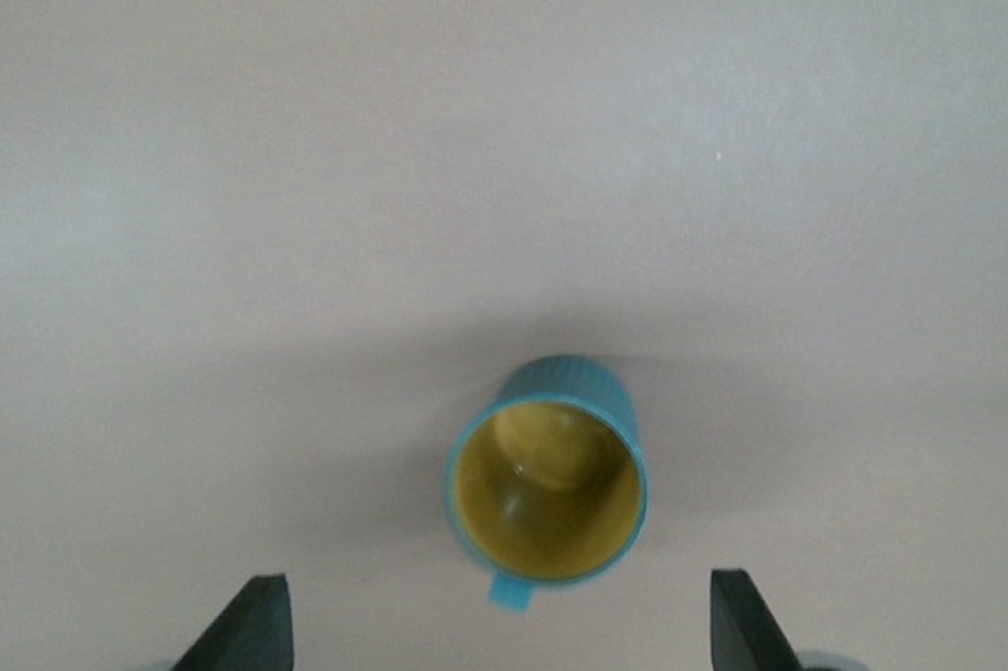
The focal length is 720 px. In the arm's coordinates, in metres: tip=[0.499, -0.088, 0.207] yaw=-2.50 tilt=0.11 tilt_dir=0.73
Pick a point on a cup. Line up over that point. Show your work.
Cup: pixel (546, 476)
Spot straight below the gripper: (570, 386)
Offset right in the picture ≈ -0.013 m
Offset up in the picture ≈ -0.048 m
Picture right, in the arm's axes = (cos(yaw), sin(yaw)) = (cos(-2.50), sin(-2.50)) = (-0.801, -0.598)
Picture up, in the arm's axes = (-sin(yaw), cos(yaw)) = (0.598, -0.801)
Move = offset right × picture right + offset up × picture up = -0.013 × (-0.801, -0.598) + (-0.048) × (0.598, -0.801) = (-0.018, 0.046) m
New position = tip + move = (0.499, -0.088) + (-0.018, 0.046) = (0.481, -0.042) m
Distance to move = √((-0.018)² + 0.046²) = 0.049 m
Lined up to begin with (within 0.02 m)? 0.049 ≥ 0.02, so no
